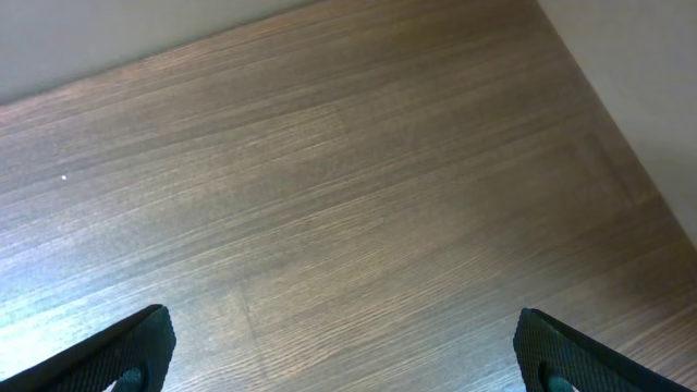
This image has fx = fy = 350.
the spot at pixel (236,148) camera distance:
394 millimeters
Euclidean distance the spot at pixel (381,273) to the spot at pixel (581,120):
315 millimeters
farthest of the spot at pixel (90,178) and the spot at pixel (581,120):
the spot at pixel (581,120)
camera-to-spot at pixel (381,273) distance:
372 millimeters
